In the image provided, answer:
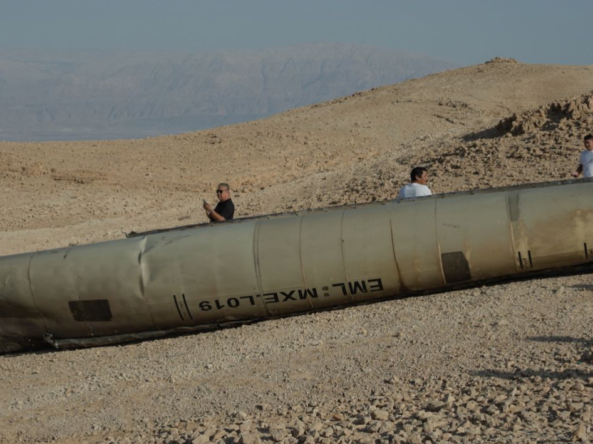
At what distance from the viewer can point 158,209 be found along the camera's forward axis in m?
24.2

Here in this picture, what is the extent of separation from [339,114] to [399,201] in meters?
24.9

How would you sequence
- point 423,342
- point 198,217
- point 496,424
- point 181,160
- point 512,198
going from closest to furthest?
point 496,424, point 423,342, point 512,198, point 198,217, point 181,160

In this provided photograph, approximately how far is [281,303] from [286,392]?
102 inches

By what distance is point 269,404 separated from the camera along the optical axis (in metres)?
8.49

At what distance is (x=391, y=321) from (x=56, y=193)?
18.1 metres

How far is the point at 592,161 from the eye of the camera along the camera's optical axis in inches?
527

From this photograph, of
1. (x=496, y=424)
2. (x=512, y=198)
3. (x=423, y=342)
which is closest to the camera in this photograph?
(x=496, y=424)

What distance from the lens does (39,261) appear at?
11835 mm

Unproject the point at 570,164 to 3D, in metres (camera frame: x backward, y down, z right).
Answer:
(-18.34, -1.14, 5.44)

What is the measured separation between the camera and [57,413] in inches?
370

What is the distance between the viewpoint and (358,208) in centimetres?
1165

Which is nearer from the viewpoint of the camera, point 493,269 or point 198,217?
point 493,269

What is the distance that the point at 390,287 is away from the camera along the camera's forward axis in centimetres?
1112

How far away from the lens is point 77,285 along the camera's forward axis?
37.8 ft

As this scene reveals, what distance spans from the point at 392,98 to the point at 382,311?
28.6 meters

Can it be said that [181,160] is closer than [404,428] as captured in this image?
No

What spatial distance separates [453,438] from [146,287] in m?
5.48

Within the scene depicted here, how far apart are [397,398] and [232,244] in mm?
4005

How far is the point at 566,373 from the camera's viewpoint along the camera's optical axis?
797 cm

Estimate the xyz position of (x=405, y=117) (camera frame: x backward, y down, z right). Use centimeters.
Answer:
(-3481, -391, 410)

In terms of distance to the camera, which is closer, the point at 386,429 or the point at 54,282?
the point at 386,429

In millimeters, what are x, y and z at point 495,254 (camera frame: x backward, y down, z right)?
(-10922, 382, 2356)
